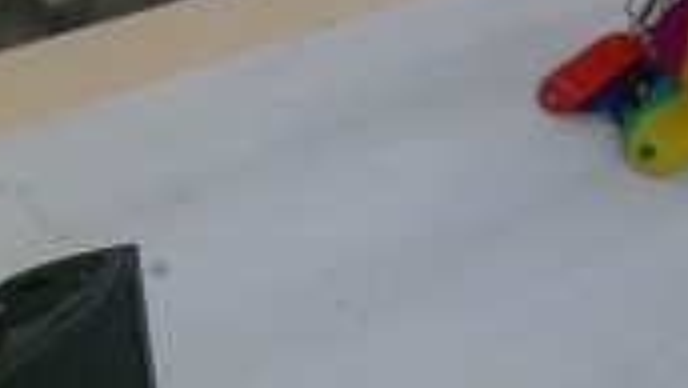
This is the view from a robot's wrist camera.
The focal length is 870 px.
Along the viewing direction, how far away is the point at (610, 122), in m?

approximately 0.336 m

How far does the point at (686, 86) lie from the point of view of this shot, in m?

approximately 0.303 m

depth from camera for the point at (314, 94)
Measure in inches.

approximately 13.9 in

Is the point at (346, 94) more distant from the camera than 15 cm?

yes

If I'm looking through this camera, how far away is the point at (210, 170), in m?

approximately 0.321 m

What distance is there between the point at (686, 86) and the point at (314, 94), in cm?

approximately 14.3 cm

